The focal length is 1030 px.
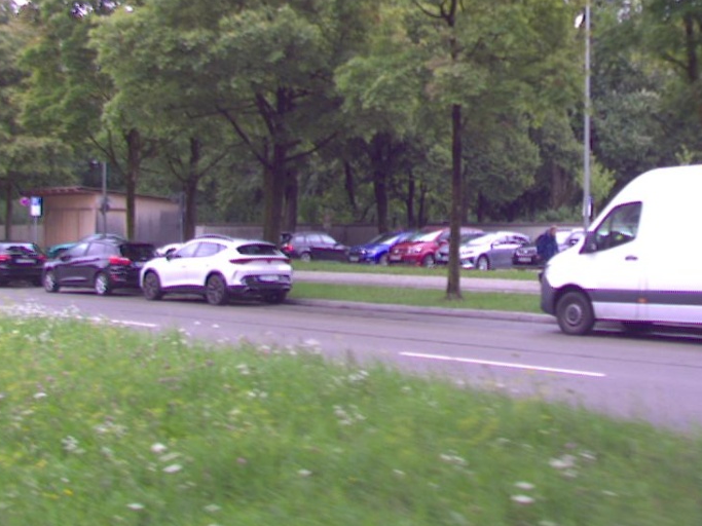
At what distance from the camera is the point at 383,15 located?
25.2 m

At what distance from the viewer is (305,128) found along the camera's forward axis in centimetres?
2598

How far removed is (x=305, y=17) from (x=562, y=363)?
15502 millimetres

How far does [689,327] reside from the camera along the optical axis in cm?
1438

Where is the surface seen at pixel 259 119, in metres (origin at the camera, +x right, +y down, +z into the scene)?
(-2.36, -3.72, 27.76)

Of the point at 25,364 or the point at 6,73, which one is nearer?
the point at 25,364

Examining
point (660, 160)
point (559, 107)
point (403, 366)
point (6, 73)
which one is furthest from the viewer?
point (660, 160)

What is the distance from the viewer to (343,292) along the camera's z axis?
29843mm

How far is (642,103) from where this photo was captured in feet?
209

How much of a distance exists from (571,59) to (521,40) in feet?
7.02

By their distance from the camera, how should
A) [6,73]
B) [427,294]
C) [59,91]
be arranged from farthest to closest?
[6,73], [59,91], [427,294]

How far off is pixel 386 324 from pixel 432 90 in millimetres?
4781

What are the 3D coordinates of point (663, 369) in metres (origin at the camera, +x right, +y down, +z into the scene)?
(3.90, 1.30, 12.44)

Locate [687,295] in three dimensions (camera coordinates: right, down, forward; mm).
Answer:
(4863, 475, 14343)

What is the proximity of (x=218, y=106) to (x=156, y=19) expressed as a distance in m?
2.72

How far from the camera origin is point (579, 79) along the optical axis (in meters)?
20.2

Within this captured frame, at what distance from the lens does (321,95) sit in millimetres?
27415

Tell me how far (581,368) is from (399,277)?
22534 mm

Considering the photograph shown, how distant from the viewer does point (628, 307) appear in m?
15.1

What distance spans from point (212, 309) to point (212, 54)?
5525 millimetres

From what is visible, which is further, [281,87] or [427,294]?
[427,294]

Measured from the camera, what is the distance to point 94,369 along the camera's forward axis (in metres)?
9.22

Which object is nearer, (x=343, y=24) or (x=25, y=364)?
(x=25, y=364)
